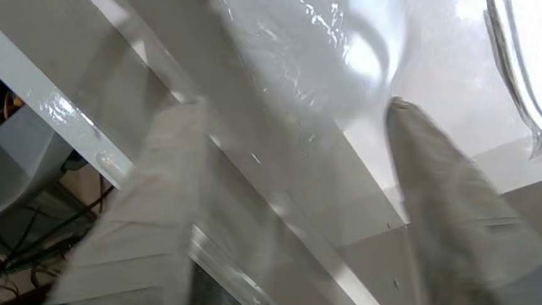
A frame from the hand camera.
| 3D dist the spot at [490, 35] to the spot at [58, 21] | 12.2 in |
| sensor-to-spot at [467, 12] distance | 12.3 in |
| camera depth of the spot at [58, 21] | 6.3 in |
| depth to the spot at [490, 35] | 12.6 in |
